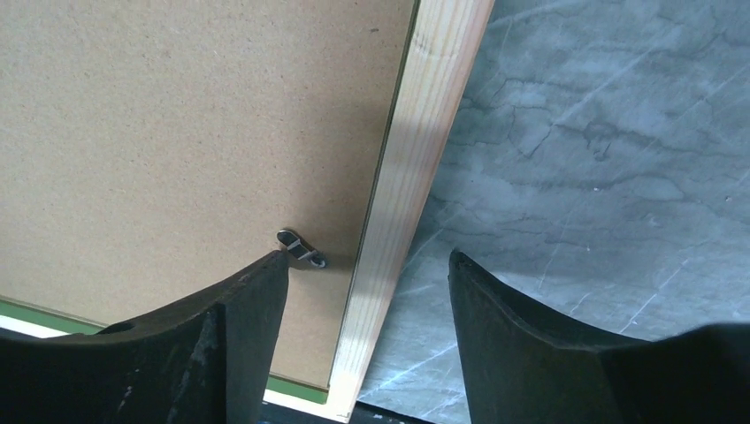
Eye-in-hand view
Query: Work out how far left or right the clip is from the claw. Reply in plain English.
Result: I'd say 2.5 cm left.
